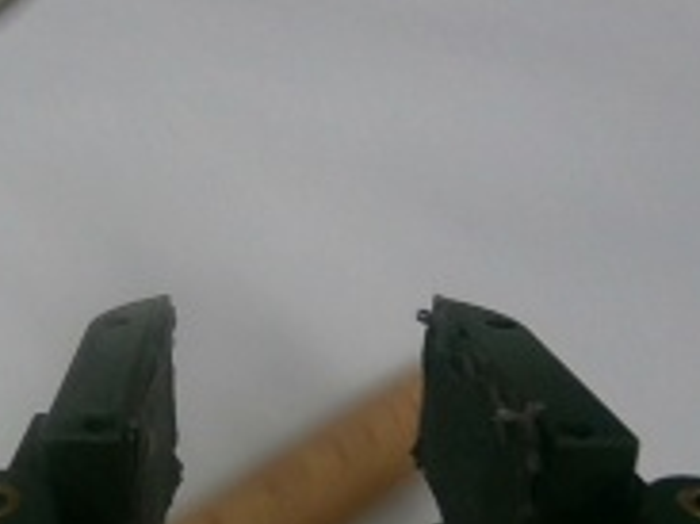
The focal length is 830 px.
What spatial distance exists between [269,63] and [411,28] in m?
0.052

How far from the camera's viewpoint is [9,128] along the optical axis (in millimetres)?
240

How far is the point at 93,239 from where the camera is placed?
8.84 inches

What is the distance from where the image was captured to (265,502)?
0.169 meters

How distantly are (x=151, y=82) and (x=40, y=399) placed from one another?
0.111m

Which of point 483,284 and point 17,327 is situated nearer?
point 17,327

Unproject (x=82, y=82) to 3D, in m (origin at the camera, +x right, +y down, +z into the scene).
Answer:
(-0.084, -0.056, 0.254)

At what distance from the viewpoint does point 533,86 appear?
28.8 cm

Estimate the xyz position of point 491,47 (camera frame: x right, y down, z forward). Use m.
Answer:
(0.045, -0.071, 0.294)

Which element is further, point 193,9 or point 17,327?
point 193,9

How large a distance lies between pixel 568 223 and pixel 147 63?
13.8cm

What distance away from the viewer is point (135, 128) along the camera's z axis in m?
0.248

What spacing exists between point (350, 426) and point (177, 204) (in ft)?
0.289

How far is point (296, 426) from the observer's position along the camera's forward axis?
0.678ft

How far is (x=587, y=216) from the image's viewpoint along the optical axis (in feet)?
0.859

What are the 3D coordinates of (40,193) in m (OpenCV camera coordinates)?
(-0.088, -0.020, 0.229)

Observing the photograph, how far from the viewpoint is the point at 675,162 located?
28.0 centimetres

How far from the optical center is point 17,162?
0.765 feet

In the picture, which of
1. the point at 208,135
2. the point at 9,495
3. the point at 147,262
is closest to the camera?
the point at 9,495

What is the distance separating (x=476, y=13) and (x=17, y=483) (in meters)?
0.265

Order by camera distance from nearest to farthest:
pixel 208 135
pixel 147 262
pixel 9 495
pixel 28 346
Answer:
pixel 9 495 < pixel 28 346 < pixel 147 262 < pixel 208 135

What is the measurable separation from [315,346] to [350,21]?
125mm

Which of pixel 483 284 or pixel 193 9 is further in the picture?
pixel 193 9
